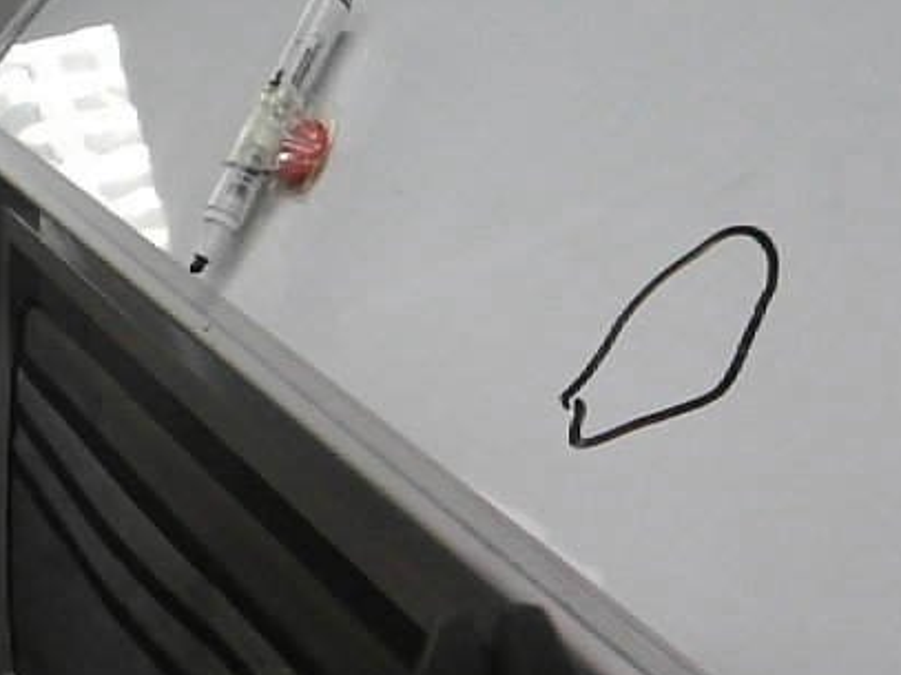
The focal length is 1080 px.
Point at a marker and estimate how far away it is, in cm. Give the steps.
Location: (282, 144)
Edges: (250, 116), (322, 155)
Apparent size = sqrt((322 - 250)^2 + (155 - 116)^2) = 82 px
True size: about 3.1 cm
Distance = focal length * true size / apparent size = 1080 * 3.1 / 82 = 40.8 cm
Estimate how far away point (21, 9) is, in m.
0.614
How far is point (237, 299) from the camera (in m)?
0.433
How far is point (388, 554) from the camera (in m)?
0.410
